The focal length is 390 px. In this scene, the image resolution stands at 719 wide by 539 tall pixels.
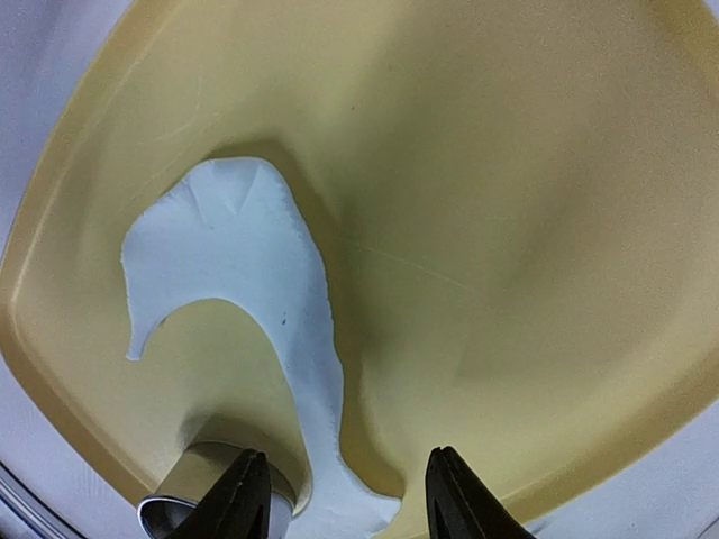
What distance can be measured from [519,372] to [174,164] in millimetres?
125

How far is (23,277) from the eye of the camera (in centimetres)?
13.7

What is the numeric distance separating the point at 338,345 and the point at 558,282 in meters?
0.07

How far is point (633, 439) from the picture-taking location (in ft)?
0.35

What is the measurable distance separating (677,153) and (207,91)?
140 millimetres

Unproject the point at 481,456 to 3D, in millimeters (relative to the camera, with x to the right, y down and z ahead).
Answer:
(46, 66, 122)

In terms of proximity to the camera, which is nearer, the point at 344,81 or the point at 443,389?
the point at 344,81

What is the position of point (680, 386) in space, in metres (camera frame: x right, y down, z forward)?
(0.119, 0.042, 0.101)

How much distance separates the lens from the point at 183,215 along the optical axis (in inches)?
4.25

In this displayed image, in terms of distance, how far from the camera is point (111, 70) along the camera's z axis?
99mm

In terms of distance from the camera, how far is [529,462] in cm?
11.9

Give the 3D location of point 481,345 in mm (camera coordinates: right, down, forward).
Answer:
(39, 22, 109)

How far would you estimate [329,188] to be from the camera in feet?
0.34

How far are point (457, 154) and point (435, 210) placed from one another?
16mm

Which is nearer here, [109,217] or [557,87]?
[557,87]

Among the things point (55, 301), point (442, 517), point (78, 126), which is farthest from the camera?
point (55, 301)

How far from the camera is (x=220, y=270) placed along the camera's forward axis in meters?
0.11

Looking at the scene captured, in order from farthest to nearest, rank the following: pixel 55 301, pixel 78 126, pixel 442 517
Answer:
1. pixel 55 301
2. pixel 78 126
3. pixel 442 517

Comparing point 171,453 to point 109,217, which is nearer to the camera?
point 109,217

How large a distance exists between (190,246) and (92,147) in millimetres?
56

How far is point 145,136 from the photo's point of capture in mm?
107

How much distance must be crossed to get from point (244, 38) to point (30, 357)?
0.19 m

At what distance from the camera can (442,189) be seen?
0.323 ft
